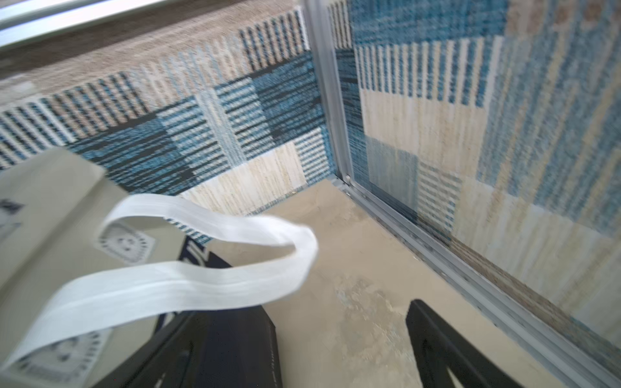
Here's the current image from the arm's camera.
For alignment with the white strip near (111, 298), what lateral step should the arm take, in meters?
left: 0.077 m
